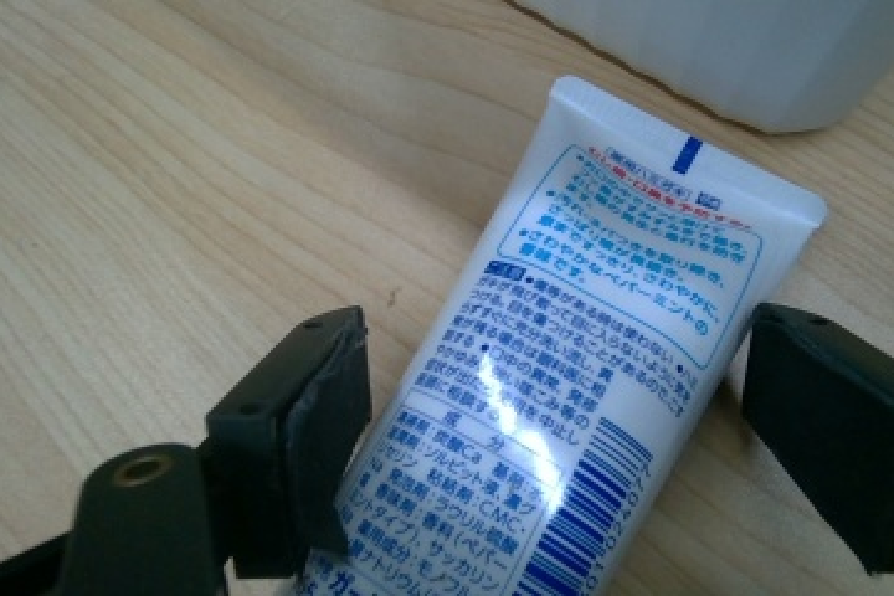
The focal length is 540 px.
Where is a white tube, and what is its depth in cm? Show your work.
Position in the image: (644, 237)
Edge pixels: (433, 327), (674, 456)
Size in the image = sqrt((674 - 433)^2 + (456 - 327)^2) = 273 px
True size: about 4.8 cm
Depth = focal length * true size / size in the image = 540 * 4.8 / 273 = 9.5 cm
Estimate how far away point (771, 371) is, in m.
0.08
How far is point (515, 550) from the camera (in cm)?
8.2
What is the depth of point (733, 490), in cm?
10.1
